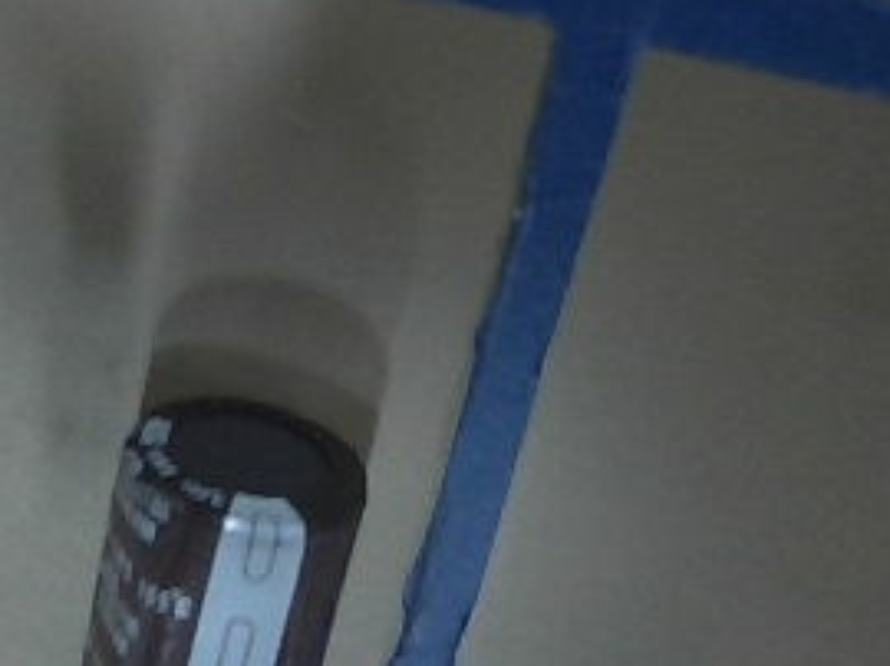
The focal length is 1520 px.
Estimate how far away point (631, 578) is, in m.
0.201
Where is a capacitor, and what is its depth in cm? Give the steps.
Location: (232, 512)
Endpoints: (94, 608), (321, 665)
Size in pixels = sqrt((321 - 94)**2 + (665 - 608)**2) = 234 px
True size ~ 2.8 cm
Depth = focal length * true size / size in pixels = 1520 * 2.8 / 234 = 18.2 cm
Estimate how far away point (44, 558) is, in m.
0.209
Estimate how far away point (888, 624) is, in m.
0.199
